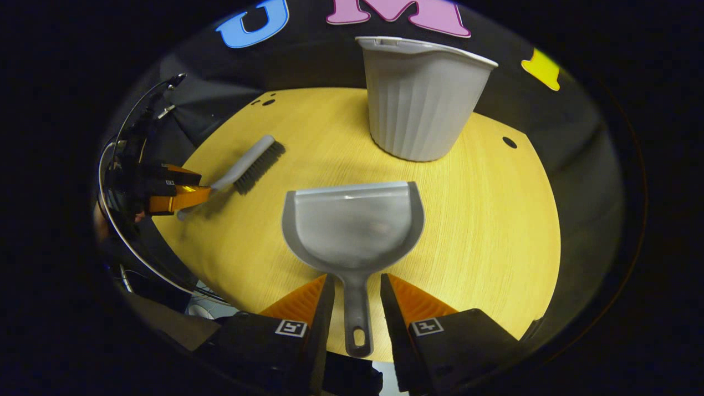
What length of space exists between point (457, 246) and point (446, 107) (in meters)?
0.22

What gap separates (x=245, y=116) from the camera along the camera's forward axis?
0.48 meters

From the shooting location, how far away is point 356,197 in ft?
0.84

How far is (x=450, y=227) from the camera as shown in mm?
234

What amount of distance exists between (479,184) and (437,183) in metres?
0.09

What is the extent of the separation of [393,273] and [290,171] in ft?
0.87

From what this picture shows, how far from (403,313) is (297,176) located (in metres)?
0.29

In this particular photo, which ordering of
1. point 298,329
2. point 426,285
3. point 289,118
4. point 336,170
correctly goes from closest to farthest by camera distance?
point 298,329 → point 426,285 → point 336,170 → point 289,118

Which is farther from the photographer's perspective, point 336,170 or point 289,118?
point 289,118

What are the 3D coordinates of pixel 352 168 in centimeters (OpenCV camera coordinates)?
(0.1, -5.9, 30.9)

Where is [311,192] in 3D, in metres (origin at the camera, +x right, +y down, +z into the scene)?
(-0.060, -0.010, 0.255)

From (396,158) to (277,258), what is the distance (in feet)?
0.91

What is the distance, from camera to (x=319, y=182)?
11.73 inches

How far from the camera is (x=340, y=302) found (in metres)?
0.18

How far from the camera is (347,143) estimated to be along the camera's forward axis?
344mm

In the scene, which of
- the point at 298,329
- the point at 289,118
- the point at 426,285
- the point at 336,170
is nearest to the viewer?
the point at 298,329

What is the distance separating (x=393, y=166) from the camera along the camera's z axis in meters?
0.30

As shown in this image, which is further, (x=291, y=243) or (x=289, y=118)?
(x=289, y=118)

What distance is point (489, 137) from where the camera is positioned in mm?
342

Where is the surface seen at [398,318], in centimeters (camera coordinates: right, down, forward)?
(2.8, 8.3, 8.2)

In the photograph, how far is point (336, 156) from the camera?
0.33 meters

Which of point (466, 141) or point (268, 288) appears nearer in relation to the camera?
point (268, 288)

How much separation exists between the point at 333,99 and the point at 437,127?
381mm
